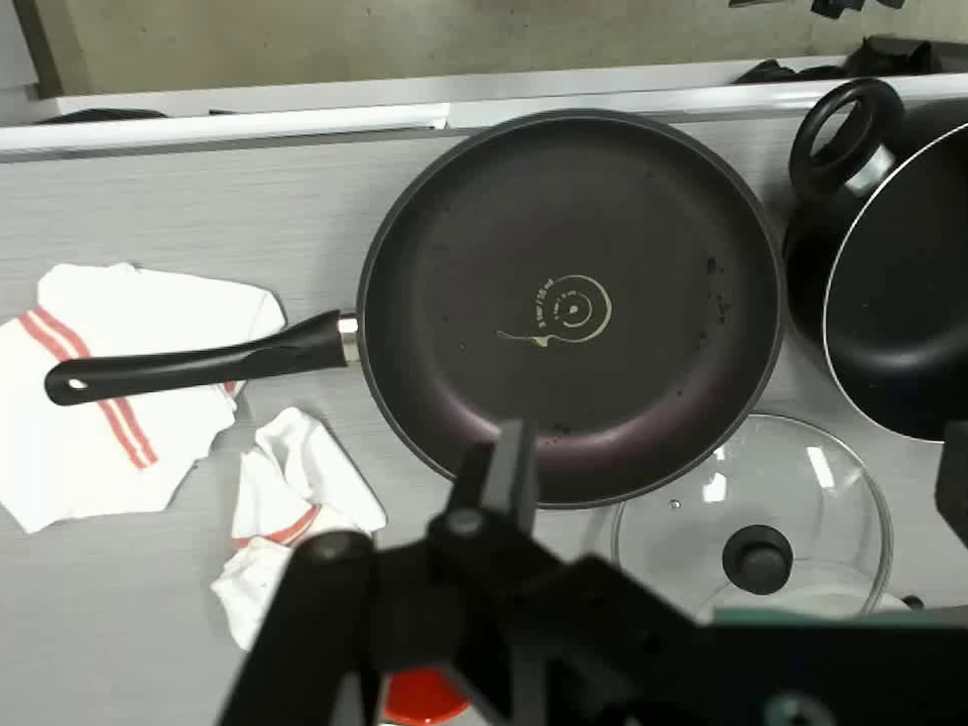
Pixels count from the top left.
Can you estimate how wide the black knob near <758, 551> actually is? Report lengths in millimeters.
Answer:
roughly 57 millimetres
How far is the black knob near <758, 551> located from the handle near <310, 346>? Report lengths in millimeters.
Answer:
roughly 394 millimetres
